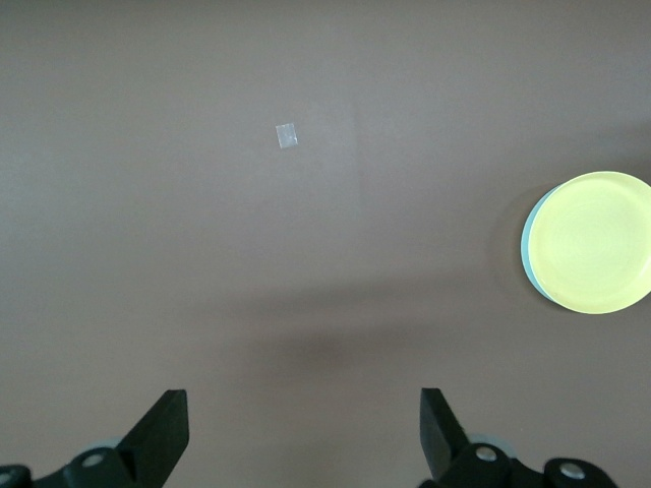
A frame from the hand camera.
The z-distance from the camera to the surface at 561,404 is 56.1 centimeters.
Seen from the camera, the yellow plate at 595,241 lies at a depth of 52.5 centimeters.
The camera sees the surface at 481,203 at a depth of 53.3 centimeters.
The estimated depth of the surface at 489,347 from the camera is 55.4 centimeters.
